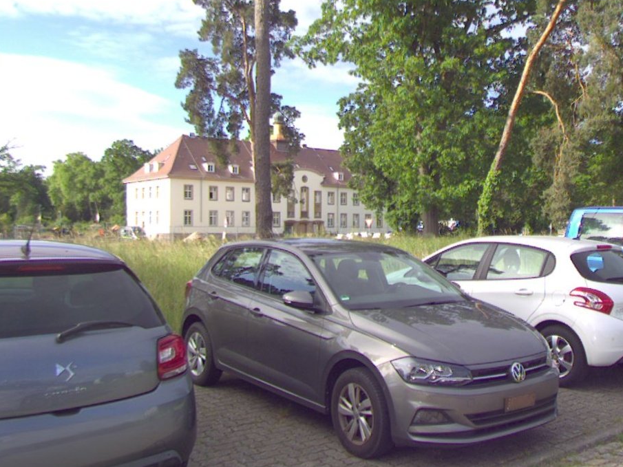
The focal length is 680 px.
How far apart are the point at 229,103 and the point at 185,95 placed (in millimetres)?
4018

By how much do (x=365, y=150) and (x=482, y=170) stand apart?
81.4 ft

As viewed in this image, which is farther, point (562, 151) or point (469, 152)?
point (469, 152)

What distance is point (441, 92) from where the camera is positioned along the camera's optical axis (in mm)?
43441

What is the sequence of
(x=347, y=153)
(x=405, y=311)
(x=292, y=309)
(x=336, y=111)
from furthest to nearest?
(x=347, y=153), (x=336, y=111), (x=292, y=309), (x=405, y=311)

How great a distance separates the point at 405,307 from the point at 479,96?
4236 cm

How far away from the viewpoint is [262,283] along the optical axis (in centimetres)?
605

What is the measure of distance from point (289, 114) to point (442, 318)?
164ft

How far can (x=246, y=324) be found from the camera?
19.8ft

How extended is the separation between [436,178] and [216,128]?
19.2 metres

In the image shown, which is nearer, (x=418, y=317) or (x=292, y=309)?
(x=418, y=317)

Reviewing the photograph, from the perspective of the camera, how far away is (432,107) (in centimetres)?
4560

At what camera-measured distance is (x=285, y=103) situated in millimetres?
53851

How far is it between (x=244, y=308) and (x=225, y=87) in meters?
50.2

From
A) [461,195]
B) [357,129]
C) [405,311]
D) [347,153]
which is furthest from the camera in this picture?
[347,153]

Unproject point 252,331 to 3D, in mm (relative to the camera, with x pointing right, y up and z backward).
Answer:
(-487, -807, -5922)

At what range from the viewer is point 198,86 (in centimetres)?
5386

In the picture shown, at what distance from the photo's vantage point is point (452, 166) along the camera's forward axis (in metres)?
47.9

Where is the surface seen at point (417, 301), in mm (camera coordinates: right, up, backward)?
(842, -515, -5328)

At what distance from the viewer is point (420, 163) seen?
4242 cm

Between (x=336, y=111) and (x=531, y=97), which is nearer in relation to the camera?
(x=531, y=97)

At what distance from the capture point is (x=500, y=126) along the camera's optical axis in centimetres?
4170

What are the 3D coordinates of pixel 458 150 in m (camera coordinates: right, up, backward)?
(8.99, 4.85, -40.84)
